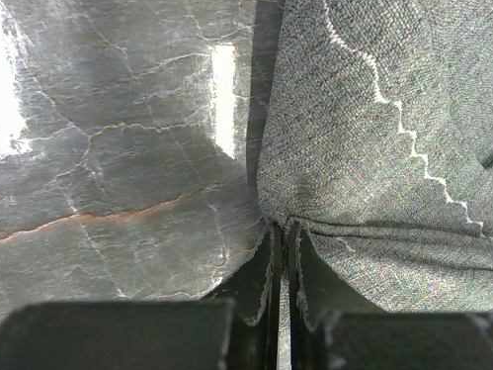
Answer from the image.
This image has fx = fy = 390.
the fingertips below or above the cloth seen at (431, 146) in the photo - below
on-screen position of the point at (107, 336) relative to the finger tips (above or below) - below
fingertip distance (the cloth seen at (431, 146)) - 3 inches
